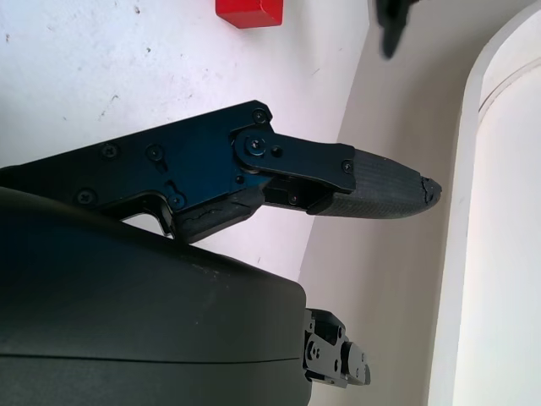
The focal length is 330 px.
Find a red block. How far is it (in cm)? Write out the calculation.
Pixel: (251, 13)
Edges: (216, 14), (282, 14)
Apparent size = 282 − 216 = 66 px
True size ≈ 6.5 cm
Depth = focal length × true size ÷ apparent size = 330 × 6.5 ÷ 66 = 32.5 cm
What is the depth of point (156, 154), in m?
0.078
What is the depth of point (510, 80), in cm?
100.2
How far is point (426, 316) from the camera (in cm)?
71.2
